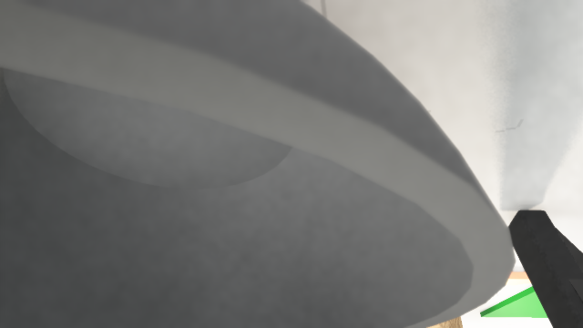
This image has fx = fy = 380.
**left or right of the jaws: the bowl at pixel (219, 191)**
Left

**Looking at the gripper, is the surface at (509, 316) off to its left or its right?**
Right

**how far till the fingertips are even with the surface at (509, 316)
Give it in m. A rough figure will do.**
0.03 metres

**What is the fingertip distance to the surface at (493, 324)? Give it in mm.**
189 millimetres

